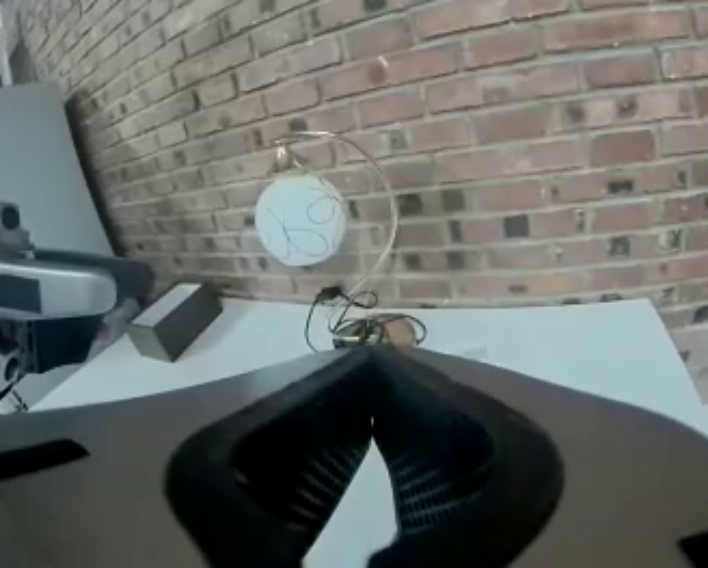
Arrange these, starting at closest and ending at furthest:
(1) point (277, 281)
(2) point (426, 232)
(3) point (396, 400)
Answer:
1. (3) point (396, 400)
2. (2) point (426, 232)
3. (1) point (277, 281)

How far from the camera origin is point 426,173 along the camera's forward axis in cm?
51.1

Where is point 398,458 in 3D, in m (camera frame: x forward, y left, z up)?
(0.103, -0.013, -0.056)

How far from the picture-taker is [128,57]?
1.998 ft

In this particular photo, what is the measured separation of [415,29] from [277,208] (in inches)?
13.37

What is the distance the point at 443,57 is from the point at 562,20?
0.185 meters

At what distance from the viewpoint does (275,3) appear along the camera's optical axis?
423 mm

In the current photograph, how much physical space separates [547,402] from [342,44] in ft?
1.813

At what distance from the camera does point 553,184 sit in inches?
17.33

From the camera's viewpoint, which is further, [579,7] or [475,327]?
[475,327]

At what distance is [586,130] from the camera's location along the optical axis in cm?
37.4

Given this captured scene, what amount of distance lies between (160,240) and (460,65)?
94.5 centimetres

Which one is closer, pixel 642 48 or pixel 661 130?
pixel 642 48

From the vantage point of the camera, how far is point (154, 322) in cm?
68.1

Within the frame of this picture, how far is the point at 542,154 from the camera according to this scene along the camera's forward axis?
42.0 cm

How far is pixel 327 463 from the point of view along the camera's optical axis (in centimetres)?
9.3

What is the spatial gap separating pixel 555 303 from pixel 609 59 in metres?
0.430

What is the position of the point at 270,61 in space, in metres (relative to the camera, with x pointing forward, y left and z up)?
(0.491, 0.162, 0.393)

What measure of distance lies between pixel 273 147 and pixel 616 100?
1.994 ft

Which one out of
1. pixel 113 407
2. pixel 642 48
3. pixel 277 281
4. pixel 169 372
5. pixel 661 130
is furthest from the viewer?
pixel 277 281

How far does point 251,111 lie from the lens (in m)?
0.566

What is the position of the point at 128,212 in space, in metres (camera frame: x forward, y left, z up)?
(0.935, 0.732, 0.189)

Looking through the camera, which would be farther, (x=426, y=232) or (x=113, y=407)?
(x=426, y=232)
